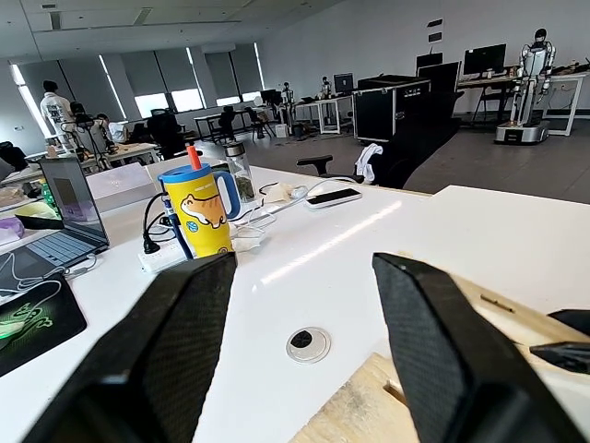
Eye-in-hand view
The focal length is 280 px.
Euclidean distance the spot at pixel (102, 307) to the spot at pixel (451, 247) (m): 0.65
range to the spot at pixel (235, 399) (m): 0.32
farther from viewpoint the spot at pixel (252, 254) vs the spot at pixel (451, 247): spot at pixel (252, 254)
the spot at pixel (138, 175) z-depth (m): 1.18
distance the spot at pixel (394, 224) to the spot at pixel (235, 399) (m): 0.47
